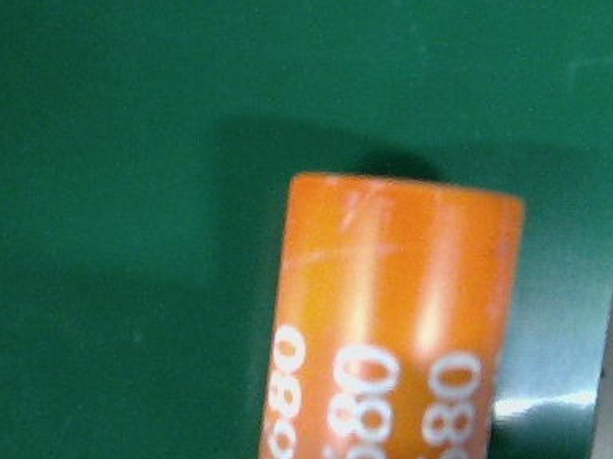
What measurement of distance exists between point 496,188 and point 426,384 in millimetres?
57

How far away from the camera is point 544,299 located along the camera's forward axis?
17.4cm

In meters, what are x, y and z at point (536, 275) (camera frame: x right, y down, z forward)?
(0.054, 0.011, 0.173)

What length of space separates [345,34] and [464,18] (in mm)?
27

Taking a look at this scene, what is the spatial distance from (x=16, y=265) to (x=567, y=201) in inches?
4.89

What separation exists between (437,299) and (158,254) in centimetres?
6.4

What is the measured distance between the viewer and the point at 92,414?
0.540 feet

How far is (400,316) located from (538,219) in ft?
0.184

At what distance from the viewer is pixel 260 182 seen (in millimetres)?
165

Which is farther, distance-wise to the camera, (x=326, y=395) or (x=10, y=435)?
(x=10, y=435)

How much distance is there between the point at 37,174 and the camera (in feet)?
0.524

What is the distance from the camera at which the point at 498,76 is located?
169 mm

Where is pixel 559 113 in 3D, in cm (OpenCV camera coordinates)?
(5.8, -2.7, 17.1)

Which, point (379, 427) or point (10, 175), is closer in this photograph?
point (379, 427)

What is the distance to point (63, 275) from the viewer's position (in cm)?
16.2

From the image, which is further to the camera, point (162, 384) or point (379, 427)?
point (162, 384)

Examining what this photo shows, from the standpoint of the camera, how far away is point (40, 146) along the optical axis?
0.523 ft

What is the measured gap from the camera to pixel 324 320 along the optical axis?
0.138m

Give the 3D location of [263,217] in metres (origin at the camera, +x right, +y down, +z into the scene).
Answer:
(-0.009, -0.003, 0.166)

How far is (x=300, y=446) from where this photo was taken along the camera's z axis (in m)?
0.140

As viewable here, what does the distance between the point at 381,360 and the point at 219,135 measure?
6.2 centimetres
